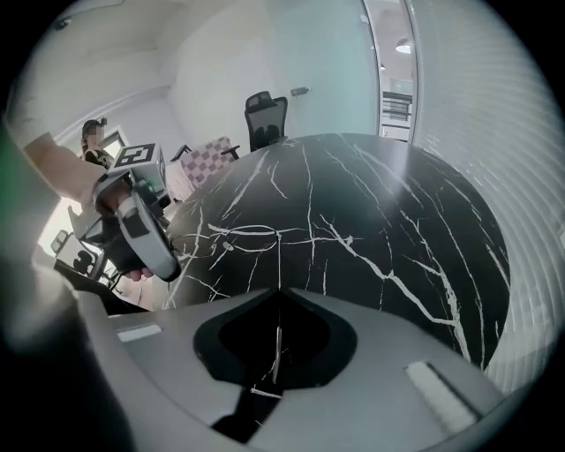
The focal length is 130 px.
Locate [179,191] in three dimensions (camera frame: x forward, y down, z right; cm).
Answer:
(120.1, -33.8, -109.6)

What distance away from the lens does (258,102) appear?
43.33 inches

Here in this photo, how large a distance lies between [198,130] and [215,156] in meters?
1.37

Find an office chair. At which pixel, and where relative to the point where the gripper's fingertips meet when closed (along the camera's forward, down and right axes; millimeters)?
[265,115], offset (1078, -1200, -169)

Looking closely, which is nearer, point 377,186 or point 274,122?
point 377,186

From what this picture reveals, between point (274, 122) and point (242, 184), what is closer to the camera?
point (242, 184)

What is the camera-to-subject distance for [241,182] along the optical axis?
1.118 feet

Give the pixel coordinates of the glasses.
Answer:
(252,233)

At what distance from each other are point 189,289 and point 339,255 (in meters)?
0.20

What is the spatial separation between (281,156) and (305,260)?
374 millimetres

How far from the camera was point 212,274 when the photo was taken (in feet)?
0.54

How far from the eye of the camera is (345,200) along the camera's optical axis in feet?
0.66

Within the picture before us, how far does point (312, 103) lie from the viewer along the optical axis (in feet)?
3.83

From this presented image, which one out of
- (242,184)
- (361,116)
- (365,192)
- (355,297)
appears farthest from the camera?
(361,116)

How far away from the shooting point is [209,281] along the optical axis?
0.517ft

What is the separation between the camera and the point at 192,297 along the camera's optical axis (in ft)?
0.47

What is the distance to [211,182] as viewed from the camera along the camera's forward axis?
413 mm

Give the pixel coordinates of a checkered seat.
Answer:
(210, 159)

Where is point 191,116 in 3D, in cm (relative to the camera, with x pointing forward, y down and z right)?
(166.6, -183.4, -157.1)

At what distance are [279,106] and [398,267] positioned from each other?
5.186 feet
